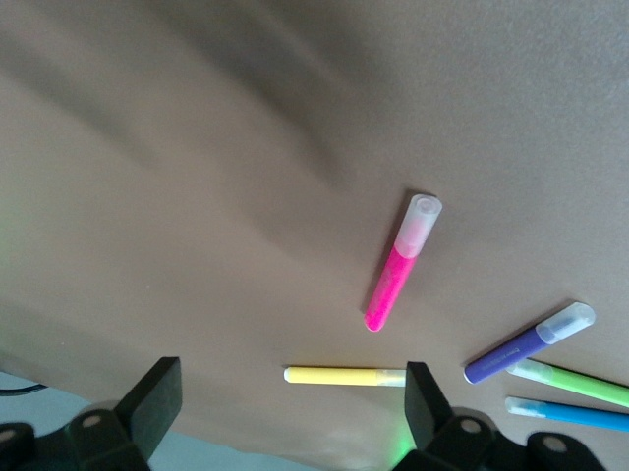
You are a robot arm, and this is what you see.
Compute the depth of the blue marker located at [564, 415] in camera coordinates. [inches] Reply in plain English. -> The camera sees the blue marker located at [564, 415] at a depth of 14.5 inches.
